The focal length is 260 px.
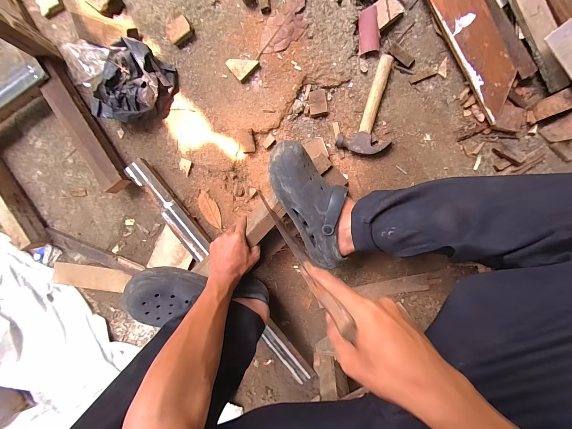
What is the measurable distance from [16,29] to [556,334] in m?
1.044

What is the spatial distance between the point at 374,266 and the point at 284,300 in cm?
25.8

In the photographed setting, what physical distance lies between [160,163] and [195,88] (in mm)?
211

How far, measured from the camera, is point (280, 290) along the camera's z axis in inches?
28.03

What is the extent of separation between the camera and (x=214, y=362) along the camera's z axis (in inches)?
13.48

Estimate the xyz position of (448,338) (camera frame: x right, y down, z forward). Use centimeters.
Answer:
(20.2, 15.3, 32.3)

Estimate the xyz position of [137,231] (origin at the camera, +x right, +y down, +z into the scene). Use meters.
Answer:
(-0.407, 0.048, 0.717)

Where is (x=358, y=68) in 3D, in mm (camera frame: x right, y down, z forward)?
(168, -339, 605)

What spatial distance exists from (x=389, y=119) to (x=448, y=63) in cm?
16.9

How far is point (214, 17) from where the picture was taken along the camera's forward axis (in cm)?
63.2

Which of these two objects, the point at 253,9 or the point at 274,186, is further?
the point at 253,9

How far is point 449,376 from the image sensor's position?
22.1cm

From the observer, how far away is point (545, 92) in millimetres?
562

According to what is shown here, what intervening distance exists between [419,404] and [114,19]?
3.015 feet

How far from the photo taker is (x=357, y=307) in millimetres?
255

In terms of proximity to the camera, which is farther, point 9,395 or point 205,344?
point 9,395

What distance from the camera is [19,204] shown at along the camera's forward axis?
2.252ft

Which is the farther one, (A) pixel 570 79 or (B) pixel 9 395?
(B) pixel 9 395

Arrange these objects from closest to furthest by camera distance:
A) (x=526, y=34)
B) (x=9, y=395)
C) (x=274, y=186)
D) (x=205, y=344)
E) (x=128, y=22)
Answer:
(x=205, y=344)
(x=274, y=186)
(x=526, y=34)
(x=128, y=22)
(x=9, y=395)

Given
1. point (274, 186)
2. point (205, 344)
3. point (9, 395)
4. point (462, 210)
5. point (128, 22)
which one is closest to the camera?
point (205, 344)

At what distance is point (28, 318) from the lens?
0.728 m

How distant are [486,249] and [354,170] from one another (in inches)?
13.47

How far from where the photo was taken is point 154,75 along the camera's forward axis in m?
0.592
